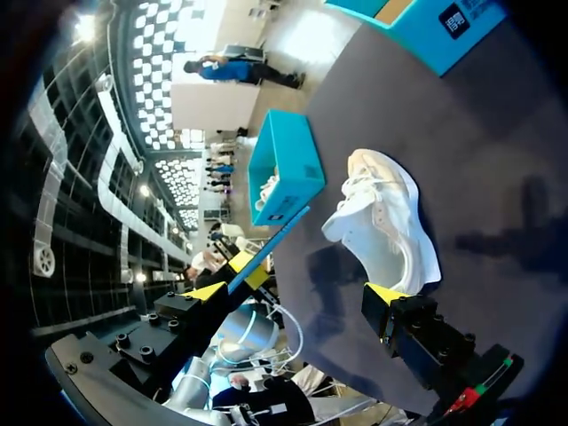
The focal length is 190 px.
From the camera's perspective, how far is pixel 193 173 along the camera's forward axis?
6.291 metres

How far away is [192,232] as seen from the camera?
672.6cm

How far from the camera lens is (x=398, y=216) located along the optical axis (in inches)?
9.30

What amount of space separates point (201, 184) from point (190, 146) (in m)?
1.583

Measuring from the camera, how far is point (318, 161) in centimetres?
54.4

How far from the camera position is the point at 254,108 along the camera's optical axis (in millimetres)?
5004

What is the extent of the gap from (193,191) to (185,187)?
1.379 feet

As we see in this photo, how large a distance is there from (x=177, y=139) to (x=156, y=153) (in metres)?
1.099

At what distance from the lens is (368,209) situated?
0.788 ft

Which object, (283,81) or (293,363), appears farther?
(293,363)

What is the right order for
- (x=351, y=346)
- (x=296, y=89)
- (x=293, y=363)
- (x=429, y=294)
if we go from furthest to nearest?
(x=293, y=363) > (x=296, y=89) > (x=351, y=346) > (x=429, y=294)

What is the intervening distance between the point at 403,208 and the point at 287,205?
0.421 metres

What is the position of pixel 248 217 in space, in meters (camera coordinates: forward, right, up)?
(4.984, -1.321, 0.007)

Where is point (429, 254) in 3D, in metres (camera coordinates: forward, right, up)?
(0.229, 0.204, -0.055)

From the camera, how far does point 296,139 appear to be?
1.779ft

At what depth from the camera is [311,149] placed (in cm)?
55.1

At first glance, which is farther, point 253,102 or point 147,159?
point 147,159

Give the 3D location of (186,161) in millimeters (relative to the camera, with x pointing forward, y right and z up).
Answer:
(6015, -4187, 2180)

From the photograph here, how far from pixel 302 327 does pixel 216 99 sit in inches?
235.32

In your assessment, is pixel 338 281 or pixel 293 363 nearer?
pixel 338 281

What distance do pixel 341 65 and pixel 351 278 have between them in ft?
1.967

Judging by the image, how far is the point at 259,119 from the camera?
432.3cm

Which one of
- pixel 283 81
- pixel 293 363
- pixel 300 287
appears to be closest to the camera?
pixel 300 287
